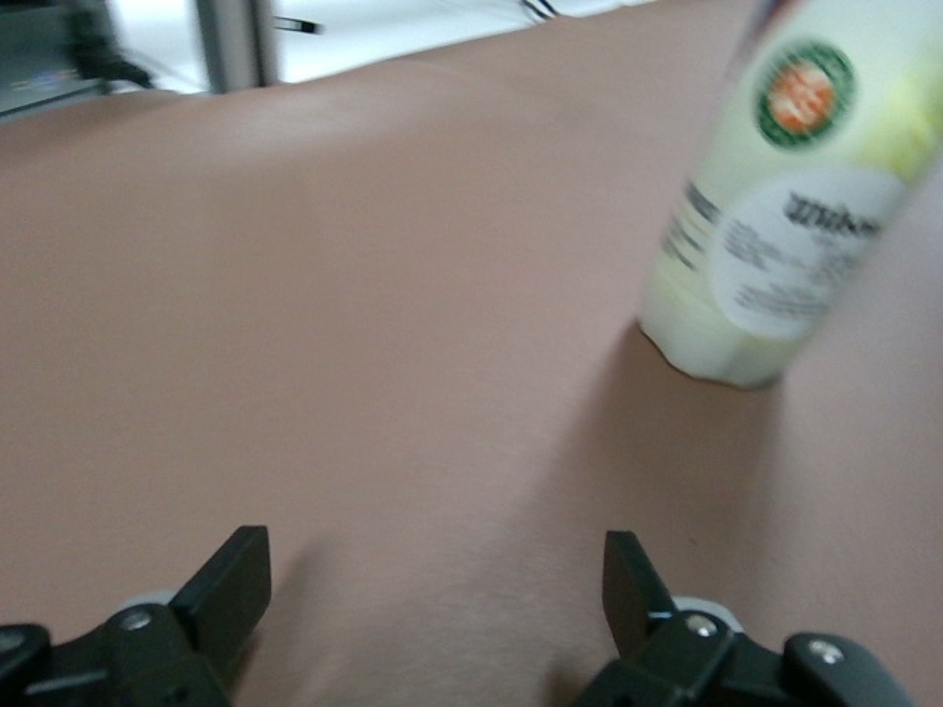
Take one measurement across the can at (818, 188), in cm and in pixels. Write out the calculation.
True size ≈ 6.5 cm
Edges: (709, 144), (890, 218)
Size in the image = √((890 − 709)² + (218 − 144)²) = 196 px
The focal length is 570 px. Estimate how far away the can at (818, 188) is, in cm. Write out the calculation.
Distance = focal length × true size / size in the image = 570 × 6.5 / 196 = 18.9 cm
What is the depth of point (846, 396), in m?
0.254
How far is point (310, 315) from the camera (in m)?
0.244
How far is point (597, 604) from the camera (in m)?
0.167
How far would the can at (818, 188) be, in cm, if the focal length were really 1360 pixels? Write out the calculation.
Distance = focal length × true size / size in the image = 1360 × 6.5 / 196 = 45.1 cm
